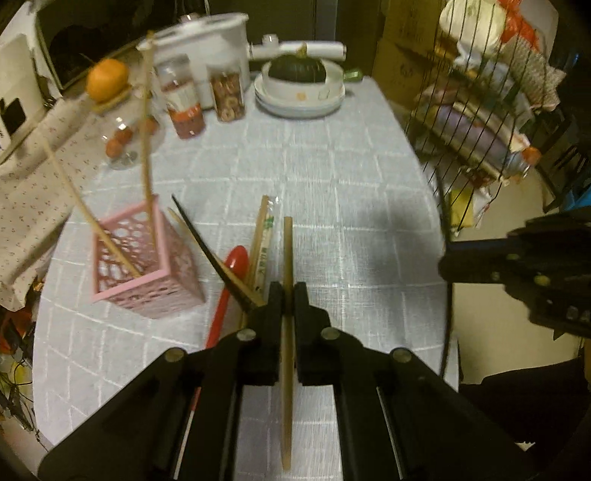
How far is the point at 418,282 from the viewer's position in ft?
0.799

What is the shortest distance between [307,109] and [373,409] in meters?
0.399

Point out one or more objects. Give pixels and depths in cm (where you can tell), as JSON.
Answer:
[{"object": "wooden chopstick", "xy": [287, 254]}, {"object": "white cooker", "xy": [207, 42], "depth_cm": 26.2}, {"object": "black chopstick", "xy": [211, 254], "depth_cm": 25.0}, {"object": "pink lattice holder", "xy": [146, 265], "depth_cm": 23.3}, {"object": "wire rack", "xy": [479, 118]}, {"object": "red spoon", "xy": [240, 257], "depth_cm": 24.4}]

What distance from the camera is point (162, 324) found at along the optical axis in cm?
21.2

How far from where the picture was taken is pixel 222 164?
0.321 metres

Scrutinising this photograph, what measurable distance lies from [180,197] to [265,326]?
268 mm

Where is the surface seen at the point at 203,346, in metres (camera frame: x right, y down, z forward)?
(-0.092, 0.110, 0.207)

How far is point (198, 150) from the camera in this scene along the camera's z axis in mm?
338

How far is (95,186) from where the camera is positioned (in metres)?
0.304

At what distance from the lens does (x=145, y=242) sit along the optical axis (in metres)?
0.201

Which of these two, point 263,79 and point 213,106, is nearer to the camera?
point 263,79

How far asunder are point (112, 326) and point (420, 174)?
1.604 feet

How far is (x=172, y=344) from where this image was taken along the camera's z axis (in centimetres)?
20.4

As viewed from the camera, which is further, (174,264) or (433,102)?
(433,102)

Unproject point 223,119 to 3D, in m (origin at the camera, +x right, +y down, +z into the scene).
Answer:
(-0.131, -0.220, 0.370)

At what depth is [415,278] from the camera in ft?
0.807

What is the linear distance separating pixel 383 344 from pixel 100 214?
0.436 m
